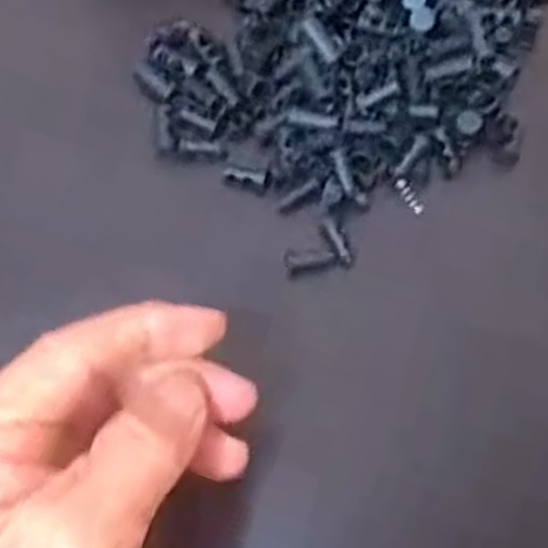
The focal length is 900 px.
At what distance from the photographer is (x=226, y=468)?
0.27 meters

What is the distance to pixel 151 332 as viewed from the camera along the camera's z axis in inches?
9.62

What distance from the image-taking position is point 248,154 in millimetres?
335

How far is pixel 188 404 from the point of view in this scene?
0.25 meters

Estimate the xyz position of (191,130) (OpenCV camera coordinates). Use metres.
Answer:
(-0.030, -0.053, 0.334)

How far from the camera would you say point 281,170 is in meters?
0.32

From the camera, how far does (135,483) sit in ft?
0.74

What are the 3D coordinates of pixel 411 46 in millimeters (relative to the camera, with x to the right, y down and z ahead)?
(49, -81, 319)

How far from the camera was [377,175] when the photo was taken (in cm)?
32.1

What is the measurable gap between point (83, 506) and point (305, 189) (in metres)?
0.14

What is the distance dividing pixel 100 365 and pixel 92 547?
46 millimetres

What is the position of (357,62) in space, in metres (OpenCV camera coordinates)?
(0.030, -0.076, 0.323)

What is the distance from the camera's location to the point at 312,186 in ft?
1.05

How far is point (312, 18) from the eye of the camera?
0.32 meters

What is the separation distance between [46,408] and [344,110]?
156 millimetres
